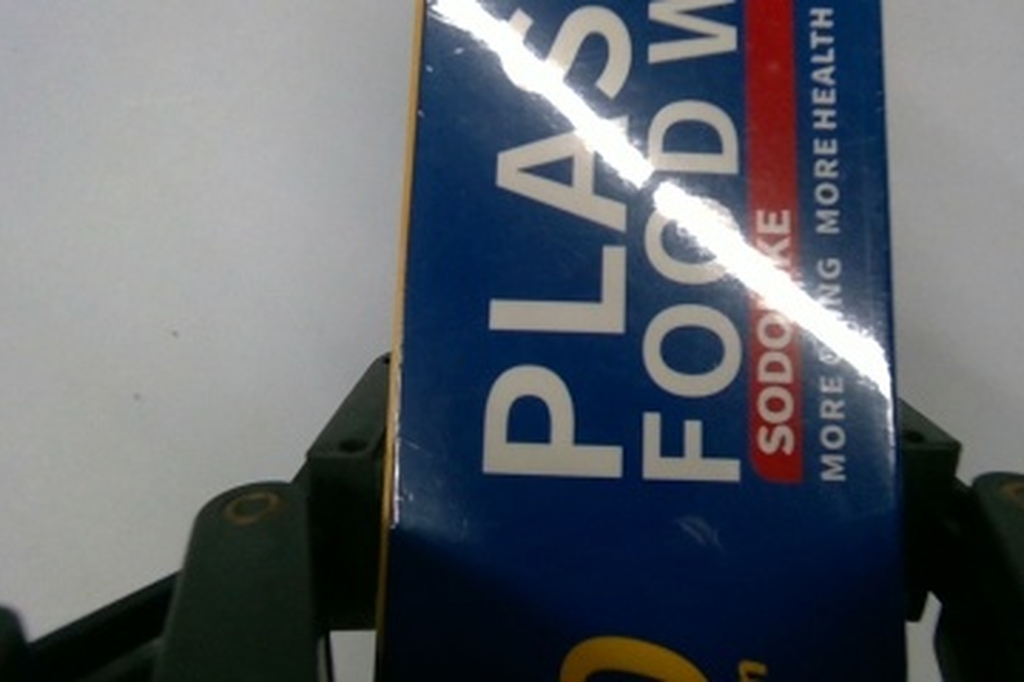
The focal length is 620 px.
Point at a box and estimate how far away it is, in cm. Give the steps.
Position in the image: (647, 490)
Endpoints: (399, 341), (888, 341)
Size in pixels = 888 - 399 = 489 px
True size ≈ 4.7 cm
Distance = focal length · true size / size in pixels = 620 · 4.7 / 489 = 6.0 cm
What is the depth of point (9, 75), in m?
0.122
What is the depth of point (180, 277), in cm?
11.8
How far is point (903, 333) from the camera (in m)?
0.120
